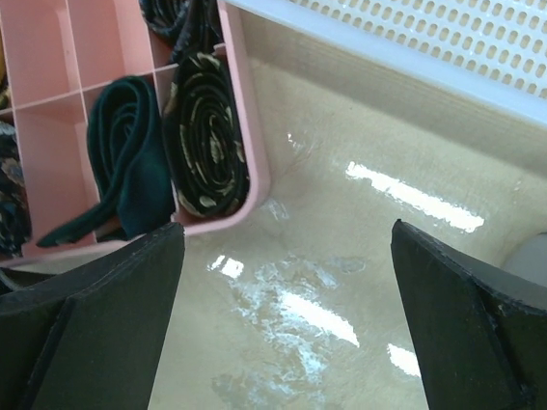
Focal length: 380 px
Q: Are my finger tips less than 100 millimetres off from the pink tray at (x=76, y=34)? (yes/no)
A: No.
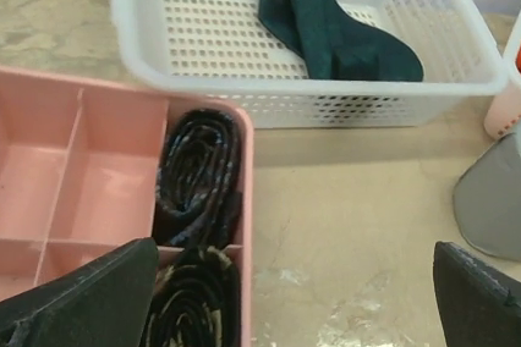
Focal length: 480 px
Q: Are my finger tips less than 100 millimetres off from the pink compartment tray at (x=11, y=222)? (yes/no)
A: No.
